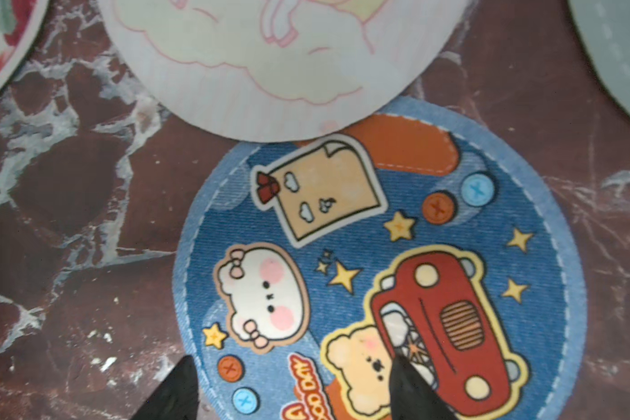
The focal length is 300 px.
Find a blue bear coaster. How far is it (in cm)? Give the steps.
Pixel: (375, 242)
Opposite edges: (174, 294), (582, 277)
Span in the image = √((582 - 174)² + (294 - 277)²) = 408 px
True span ≈ 18.3 cm
Depth = focal length · true span / span in the image = 300 · 18.3 / 408 = 13.5 cm
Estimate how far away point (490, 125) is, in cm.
12.8
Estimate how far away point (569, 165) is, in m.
0.124
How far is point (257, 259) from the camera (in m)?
0.147
